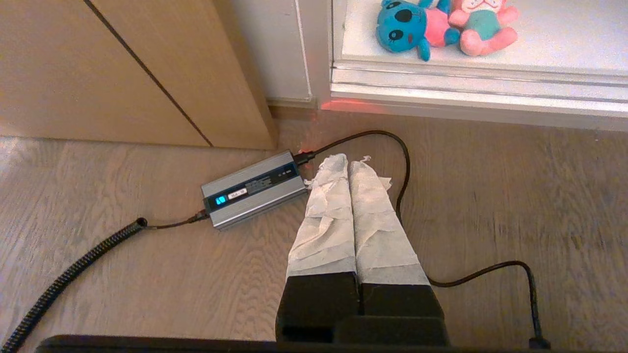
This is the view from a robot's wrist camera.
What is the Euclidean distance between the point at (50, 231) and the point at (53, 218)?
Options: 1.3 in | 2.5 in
1.3 in
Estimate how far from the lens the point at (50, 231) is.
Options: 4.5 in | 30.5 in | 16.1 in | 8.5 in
30.5 in
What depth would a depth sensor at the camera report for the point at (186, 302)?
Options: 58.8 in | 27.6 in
27.6 in
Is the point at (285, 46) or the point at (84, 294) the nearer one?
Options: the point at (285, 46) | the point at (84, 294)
the point at (285, 46)
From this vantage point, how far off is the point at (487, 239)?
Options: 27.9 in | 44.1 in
27.9 in
